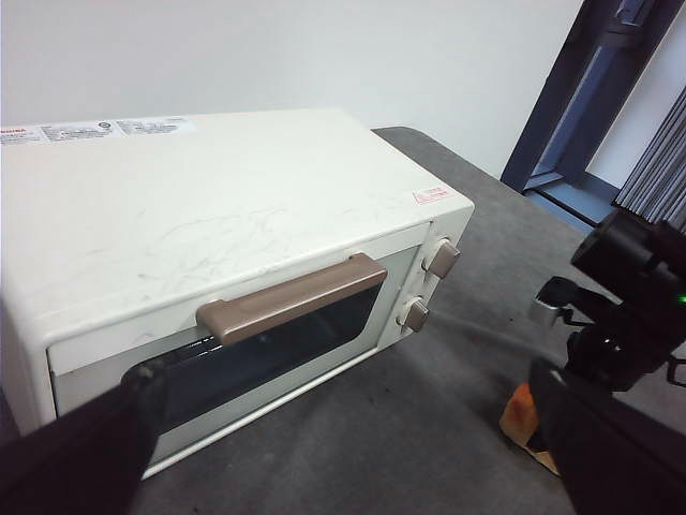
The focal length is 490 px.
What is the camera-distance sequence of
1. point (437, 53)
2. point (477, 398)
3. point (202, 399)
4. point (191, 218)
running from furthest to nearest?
1. point (437, 53)
2. point (477, 398)
3. point (202, 399)
4. point (191, 218)

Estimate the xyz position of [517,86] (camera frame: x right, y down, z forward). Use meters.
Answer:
(0.496, -0.513, 1.461)

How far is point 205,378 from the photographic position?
1.089 ft

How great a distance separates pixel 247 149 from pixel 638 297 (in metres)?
0.330

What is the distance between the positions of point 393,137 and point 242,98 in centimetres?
41.5

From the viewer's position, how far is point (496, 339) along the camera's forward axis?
0.629 m

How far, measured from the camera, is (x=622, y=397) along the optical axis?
0.604 meters

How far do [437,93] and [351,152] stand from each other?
836 millimetres

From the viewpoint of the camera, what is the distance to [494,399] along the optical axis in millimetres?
545

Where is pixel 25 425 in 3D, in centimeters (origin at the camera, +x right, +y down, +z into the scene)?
(-20.8, 10.7, 31.2)

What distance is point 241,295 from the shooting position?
11.67 inches

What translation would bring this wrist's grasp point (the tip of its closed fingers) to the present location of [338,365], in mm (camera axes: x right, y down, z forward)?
(-14, 77, 360)

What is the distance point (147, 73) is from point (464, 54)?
0.793m

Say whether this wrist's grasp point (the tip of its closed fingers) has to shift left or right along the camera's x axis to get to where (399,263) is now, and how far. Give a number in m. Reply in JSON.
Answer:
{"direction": "right", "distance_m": 0.041}

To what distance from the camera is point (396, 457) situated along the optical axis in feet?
1.487

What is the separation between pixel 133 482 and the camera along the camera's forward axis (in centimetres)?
10.4

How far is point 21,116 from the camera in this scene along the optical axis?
597mm

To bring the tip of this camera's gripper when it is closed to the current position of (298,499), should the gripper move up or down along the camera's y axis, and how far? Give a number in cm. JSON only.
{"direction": "down", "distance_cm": 16.7}

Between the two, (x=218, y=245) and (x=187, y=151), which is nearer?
(x=218, y=245)

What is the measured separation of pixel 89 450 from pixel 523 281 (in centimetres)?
73.8

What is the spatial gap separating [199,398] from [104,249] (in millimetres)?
128

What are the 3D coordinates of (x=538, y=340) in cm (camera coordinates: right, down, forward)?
(25.0, 11.0, 65.1)

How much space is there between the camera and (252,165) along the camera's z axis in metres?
0.399

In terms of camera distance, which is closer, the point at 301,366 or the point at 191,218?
the point at 191,218

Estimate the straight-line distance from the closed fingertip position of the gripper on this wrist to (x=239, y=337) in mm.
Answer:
164

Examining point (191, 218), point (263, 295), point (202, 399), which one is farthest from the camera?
point (202, 399)

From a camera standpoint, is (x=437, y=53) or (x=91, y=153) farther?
(x=437, y=53)
